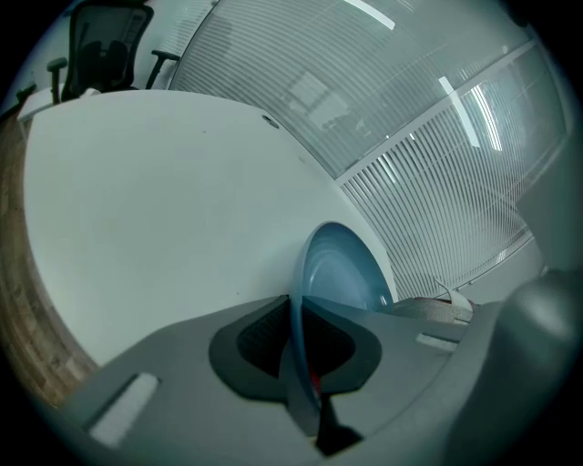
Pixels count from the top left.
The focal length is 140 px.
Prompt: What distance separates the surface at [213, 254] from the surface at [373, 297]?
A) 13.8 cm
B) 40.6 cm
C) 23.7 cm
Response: C

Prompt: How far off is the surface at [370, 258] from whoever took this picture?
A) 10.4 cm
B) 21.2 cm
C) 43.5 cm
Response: B

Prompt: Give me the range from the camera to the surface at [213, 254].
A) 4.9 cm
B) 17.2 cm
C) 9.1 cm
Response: C

